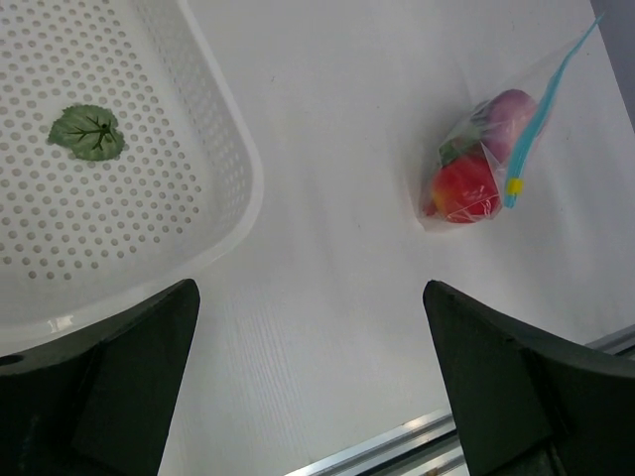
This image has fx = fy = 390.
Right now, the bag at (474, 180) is 31.2 cm from the gripper tips.
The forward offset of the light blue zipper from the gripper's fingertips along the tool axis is 19.4 cm.
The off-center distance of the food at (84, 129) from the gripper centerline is 20.4 cm to the left.
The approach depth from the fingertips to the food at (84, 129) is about 20.9 cm.
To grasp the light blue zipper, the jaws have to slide right.
